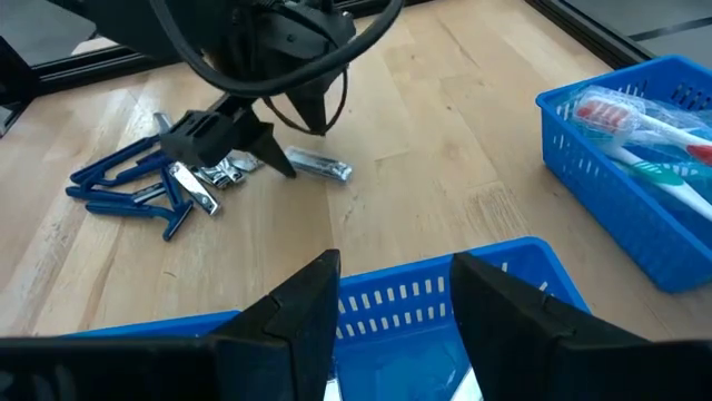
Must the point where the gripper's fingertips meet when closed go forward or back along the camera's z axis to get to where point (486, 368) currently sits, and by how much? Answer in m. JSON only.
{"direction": "back", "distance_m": 0.027}

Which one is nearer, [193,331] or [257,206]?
[193,331]

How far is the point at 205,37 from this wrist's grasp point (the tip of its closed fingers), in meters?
0.152

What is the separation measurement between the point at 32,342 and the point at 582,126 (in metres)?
0.281

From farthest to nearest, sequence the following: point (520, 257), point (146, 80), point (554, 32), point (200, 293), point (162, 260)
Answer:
point (146, 80) → point (554, 32) → point (162, 260) → point (200, 293) → point (520, 257)

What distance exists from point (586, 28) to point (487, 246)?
0.336 metres

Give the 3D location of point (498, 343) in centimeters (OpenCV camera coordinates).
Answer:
(3.0, 3.0, 7.5)

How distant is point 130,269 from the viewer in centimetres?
29.1

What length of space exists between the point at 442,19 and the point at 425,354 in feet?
1.444

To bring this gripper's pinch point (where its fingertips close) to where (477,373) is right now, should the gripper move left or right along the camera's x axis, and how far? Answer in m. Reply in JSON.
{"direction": "right", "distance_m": 0.018}

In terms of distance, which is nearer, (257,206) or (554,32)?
(257,206)

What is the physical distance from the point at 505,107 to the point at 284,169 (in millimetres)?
217

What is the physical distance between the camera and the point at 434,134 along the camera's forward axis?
33.6 cm

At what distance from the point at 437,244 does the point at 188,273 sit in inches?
7.51

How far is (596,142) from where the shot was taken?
0.236 metres

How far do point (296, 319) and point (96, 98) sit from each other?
591 millimetres

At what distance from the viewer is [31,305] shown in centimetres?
28.3

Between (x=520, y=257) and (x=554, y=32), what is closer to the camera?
(x=520, y=257)

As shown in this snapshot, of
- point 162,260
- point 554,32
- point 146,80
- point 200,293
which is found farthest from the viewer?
point 146,80

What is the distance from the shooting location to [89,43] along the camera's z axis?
0.623 metres

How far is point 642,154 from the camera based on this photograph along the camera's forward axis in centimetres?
23.3

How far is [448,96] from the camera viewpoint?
37.1 centimetres

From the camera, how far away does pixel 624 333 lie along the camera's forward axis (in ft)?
0.197

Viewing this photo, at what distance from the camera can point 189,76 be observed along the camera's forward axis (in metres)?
0.500

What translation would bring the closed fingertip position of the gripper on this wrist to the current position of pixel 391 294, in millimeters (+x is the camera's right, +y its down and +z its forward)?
(7, 31, 84)

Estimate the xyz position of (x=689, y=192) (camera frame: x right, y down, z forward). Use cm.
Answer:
(18.3, -0.6, 19.7)

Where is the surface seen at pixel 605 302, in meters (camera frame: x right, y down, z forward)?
(0.147, 0.059, 0.212)
